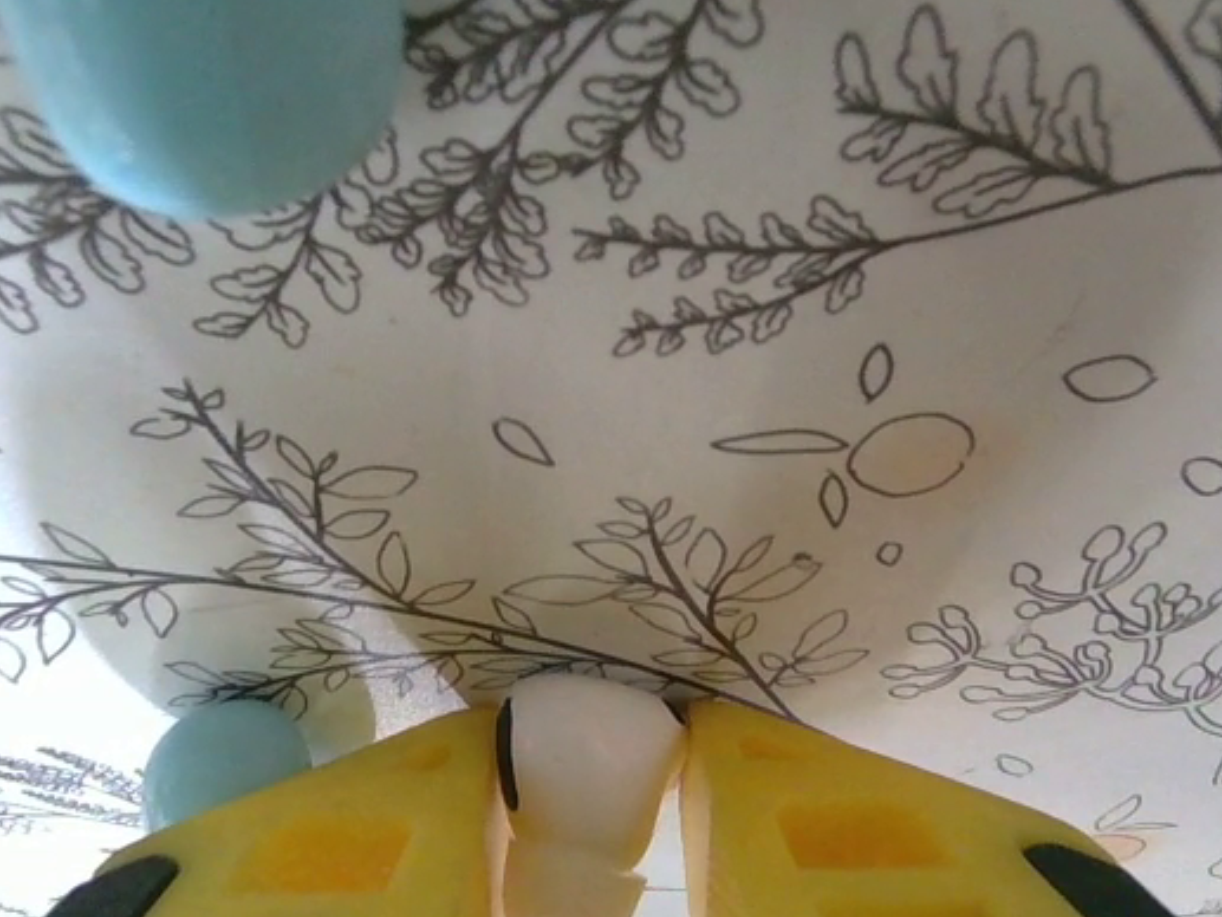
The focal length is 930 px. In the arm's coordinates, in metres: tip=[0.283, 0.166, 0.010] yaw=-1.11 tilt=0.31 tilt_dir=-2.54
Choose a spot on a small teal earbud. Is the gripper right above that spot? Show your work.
Small teal earbud: at (225, 762)
Going straight down, the gripper lands at: (595, 745)
Gap right in the picture ≈ -0.031 m
Gap up in the picture ≈ 0.016 m
Picture right, in the arm's axes = (cos(yaw), sin(yaw)) = (cos(-1.11), sin(-1.11)) = (0.445, -0.896)
Picture up, in the arm's axes = (-sin(yaw), cos(yaw)) = (0.896, 0.445)
Move = gap right · picture right + gap up · picture up = -0.031 · (0.445, -0.896) + 0.016 · (0.896, 0.445) = (0.001, 0.035) m
Target = tip + move = (0.283, 0.166) + (0.001, 0.035) = (0.284, 0.201) m
Length of the move = √(0.001² + 0.035²) = 0.035 m
Lined up (within 0.02 m)? 0.035 ≥ 0.02, so no
